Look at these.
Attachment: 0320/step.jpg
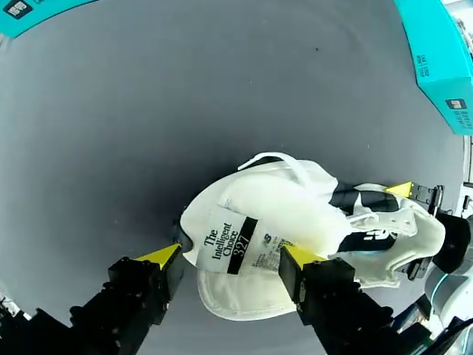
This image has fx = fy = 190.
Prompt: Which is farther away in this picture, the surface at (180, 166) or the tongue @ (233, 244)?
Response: That would be the surface at (180, 166).

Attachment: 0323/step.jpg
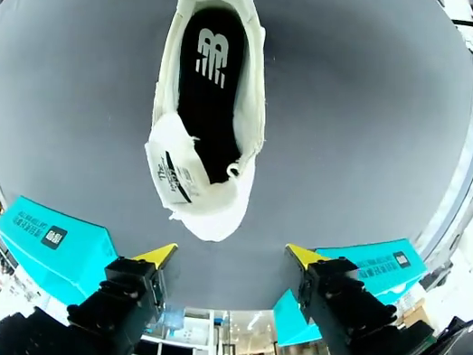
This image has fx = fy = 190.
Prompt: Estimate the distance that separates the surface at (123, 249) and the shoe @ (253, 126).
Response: About 0.378 m.

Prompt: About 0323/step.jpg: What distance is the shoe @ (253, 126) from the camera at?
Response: I'd estimate 0.131 m.

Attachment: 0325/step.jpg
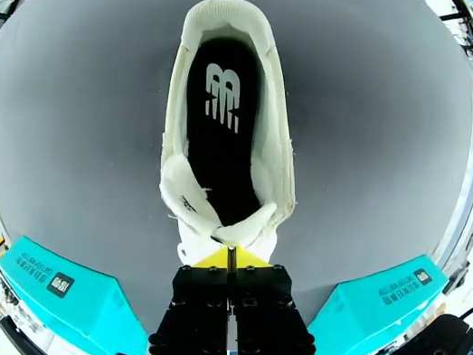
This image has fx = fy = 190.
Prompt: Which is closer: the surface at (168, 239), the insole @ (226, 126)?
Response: The insole @ (226, 126), by the look of it.

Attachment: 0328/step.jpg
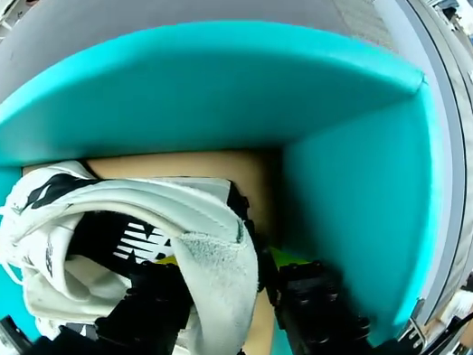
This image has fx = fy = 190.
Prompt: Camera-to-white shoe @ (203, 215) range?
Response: The white shoe @ (203, 215) sits about 0.084 m away.

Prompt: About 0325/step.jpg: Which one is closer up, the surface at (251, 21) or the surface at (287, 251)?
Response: The surface at (251, 21), I think.

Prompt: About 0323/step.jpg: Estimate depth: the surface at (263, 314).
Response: The depth is 2.345 m.

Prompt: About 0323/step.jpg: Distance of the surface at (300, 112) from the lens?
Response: Its depth is about 0.220 m.

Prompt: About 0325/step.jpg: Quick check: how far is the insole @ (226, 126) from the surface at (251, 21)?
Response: That's roughly 0.098 m.

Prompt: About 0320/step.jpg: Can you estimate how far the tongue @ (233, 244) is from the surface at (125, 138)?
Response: I get 0.134 m.

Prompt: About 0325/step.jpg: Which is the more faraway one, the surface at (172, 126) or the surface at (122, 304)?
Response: Farther: the surface at (122, 304)

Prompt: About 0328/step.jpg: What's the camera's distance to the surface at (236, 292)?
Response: 0.063 m.

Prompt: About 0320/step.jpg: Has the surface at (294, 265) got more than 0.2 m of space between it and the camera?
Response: No

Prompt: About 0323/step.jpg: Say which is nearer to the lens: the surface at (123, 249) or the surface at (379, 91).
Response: The surface at (379, 91) is closer to the camera.

